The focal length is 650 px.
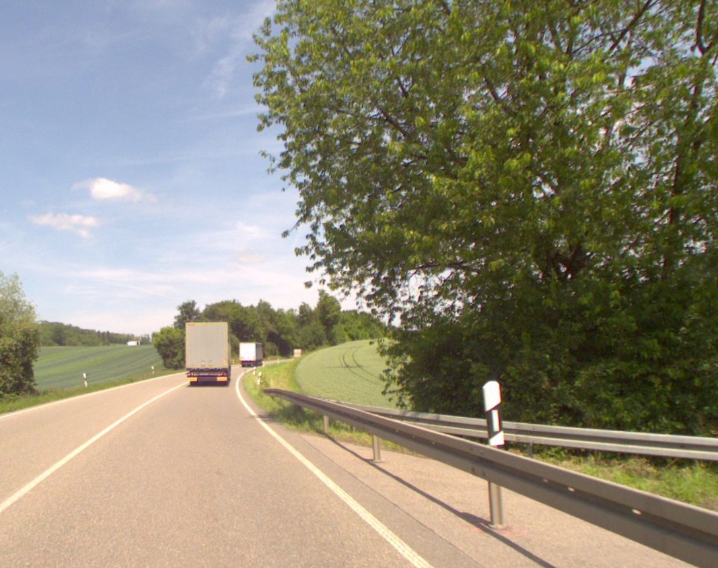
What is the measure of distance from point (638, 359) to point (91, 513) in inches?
394

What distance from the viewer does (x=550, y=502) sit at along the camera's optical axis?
201 inches

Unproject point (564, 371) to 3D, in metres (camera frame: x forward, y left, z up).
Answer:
(13.14, -3.49, -1.61)

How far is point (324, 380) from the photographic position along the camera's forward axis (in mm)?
67693

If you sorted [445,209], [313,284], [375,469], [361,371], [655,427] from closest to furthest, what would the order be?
1. [375,469]
2. [655,427]
3. [445,209]
4. [313,284]
5. [361,371]

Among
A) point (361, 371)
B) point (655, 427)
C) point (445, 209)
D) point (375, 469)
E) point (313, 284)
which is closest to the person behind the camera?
point (375, 469)

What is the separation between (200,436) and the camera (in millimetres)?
12728

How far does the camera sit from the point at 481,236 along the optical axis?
12.6m

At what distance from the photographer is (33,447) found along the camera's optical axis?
1046cm

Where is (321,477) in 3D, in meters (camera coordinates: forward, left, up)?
(8.44, 0.50, -2.46)

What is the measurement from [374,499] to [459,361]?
7742mm

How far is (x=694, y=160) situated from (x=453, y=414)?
6086 millimetres

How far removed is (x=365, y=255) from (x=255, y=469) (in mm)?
7520

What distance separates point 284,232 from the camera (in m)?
15.9

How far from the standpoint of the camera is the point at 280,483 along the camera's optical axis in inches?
310

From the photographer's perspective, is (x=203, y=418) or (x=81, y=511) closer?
(x=81, y=511)

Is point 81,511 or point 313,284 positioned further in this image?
point 313,284

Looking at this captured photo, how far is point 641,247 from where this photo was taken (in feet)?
40.2

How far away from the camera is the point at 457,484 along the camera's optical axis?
8.56 m

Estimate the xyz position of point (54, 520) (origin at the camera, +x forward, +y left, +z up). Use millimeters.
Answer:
(5634, 2907, -2240)

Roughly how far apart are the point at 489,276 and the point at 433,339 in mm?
1646

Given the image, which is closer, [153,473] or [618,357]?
[153,473]

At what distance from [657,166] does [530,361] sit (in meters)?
3.90
